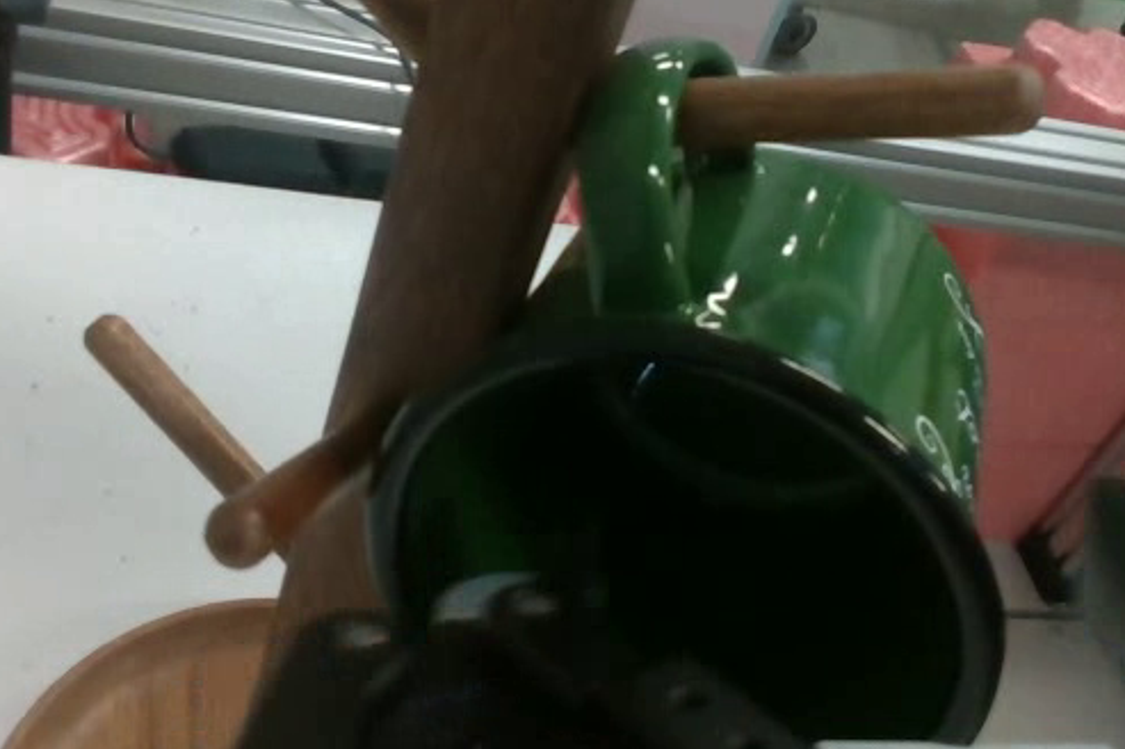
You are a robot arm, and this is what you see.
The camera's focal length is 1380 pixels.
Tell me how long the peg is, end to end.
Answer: 5.0 cm
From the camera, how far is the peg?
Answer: 18.5 cm
